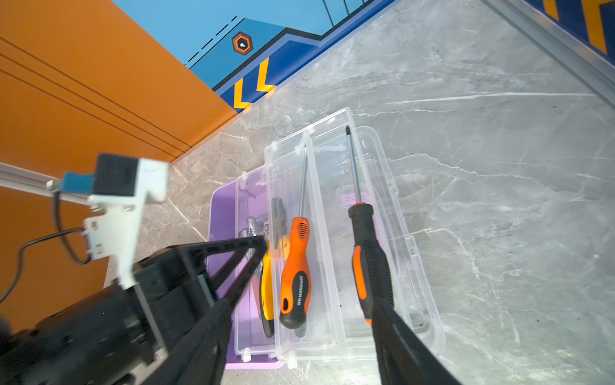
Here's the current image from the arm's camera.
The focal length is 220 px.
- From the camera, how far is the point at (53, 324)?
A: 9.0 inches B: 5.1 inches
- B
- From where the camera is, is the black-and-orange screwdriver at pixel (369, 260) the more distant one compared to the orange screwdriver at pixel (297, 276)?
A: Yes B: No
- B
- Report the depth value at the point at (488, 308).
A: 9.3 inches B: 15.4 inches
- A
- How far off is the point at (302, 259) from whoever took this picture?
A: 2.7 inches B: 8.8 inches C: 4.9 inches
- B
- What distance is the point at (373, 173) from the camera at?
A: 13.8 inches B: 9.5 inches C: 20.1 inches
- A
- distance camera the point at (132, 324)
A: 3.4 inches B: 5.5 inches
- B
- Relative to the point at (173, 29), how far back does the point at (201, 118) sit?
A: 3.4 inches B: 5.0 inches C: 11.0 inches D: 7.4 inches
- D
